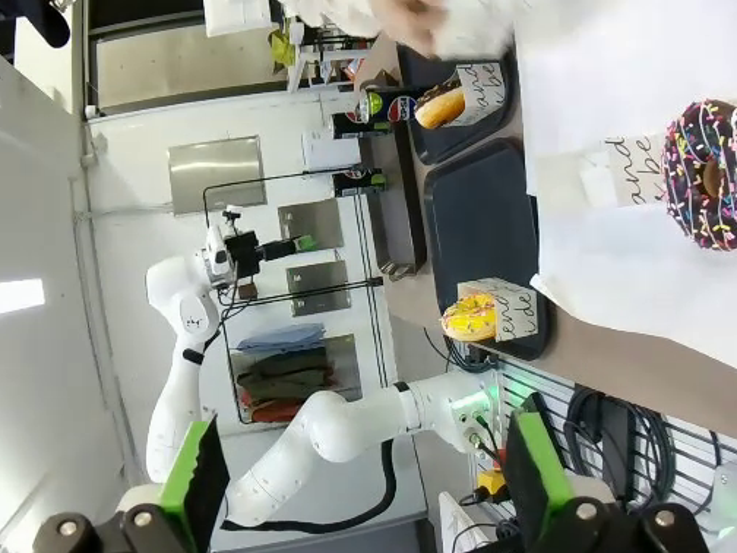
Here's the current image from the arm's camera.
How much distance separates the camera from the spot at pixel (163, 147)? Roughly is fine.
about 3.43 m
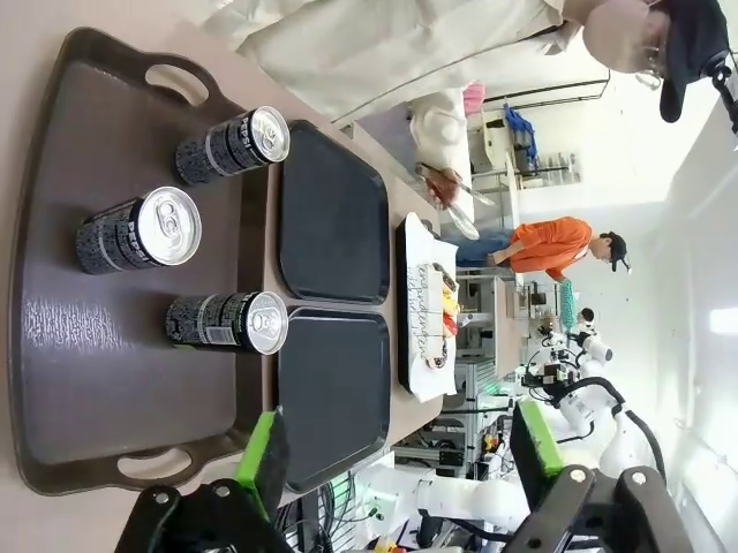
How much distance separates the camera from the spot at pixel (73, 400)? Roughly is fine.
about 0.27 m
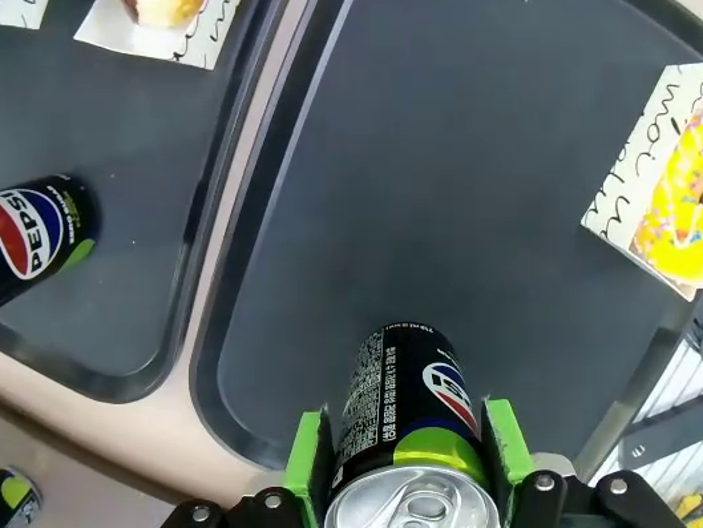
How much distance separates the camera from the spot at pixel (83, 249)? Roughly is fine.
about 0.23 m
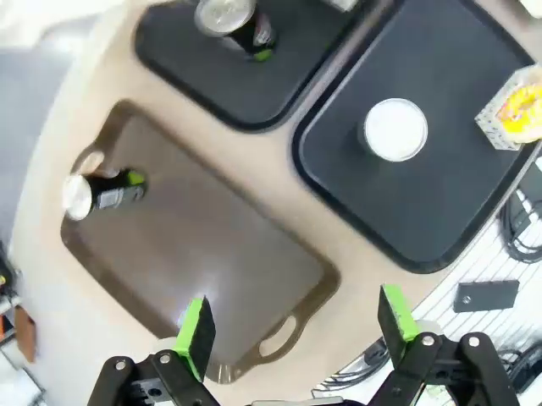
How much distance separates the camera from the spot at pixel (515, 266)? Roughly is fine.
about 0.48 m
